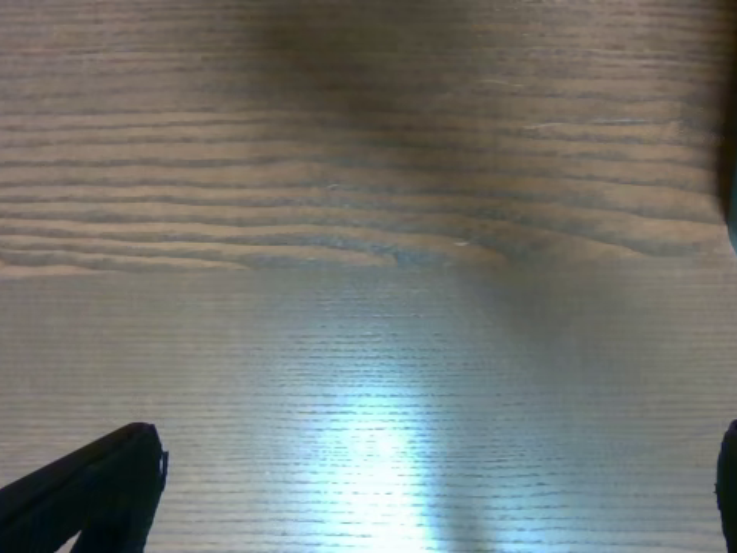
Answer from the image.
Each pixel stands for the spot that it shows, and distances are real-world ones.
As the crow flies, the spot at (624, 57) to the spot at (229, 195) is 8.6 in.
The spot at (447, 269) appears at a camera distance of 10.4 in.
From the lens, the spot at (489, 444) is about 10.7 in away.
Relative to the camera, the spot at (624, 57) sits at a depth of 9.8 in.
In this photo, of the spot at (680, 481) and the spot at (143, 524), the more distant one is the spot at (680, 481).
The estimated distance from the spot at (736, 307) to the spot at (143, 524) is 11.7 in.
